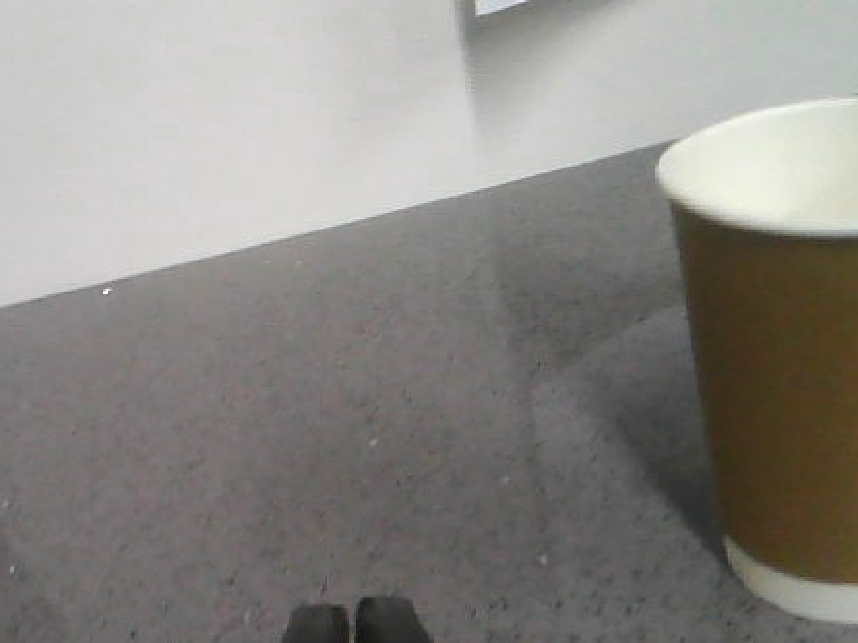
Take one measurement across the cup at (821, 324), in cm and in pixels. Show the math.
Physical size: about 14.4 cm
Edge pixels: (821, 101), (821, 618)
Size in pixels = 618 - 101 = 517 px
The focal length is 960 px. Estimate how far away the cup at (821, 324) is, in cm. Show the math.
Depth = focal length * physical size / size in pixels = 960 * 14.4 / 517 = 26.7 cm
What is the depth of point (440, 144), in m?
0.62
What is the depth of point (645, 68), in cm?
61.1
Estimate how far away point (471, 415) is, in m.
0.40
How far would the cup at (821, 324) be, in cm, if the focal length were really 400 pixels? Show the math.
Depth = focal length * physical size / size in pixels = 400 * 14.4 / 517 = 11.1 cm
